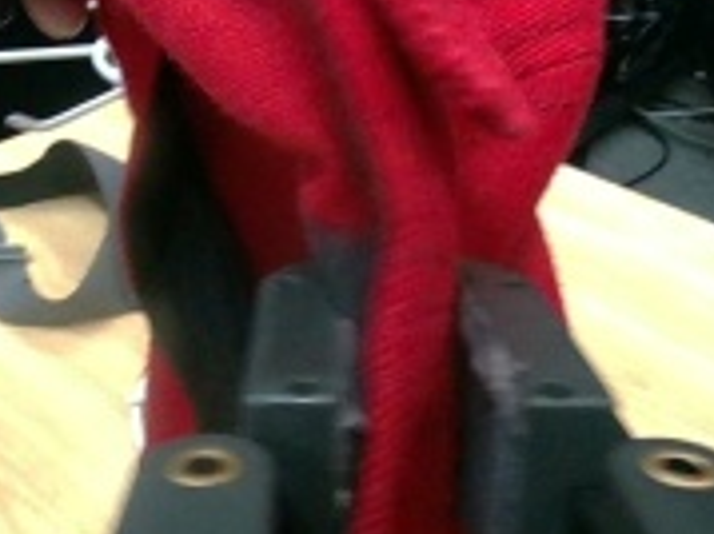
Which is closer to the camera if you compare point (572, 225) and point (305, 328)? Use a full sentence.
The nearer to the camera, of point (572, 225) and point (305, 328), is point (305, 328).
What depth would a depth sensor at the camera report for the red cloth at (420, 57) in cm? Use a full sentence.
The red cloth at (420, 57) appears at a camera distance of 8.6 cm.
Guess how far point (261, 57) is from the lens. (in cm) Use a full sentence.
The camera's distance to point (261, 57) comes out to 9.0 cm.
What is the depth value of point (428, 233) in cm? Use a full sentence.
The camera sees point (428, 233) at a depth of 8.9 cm.
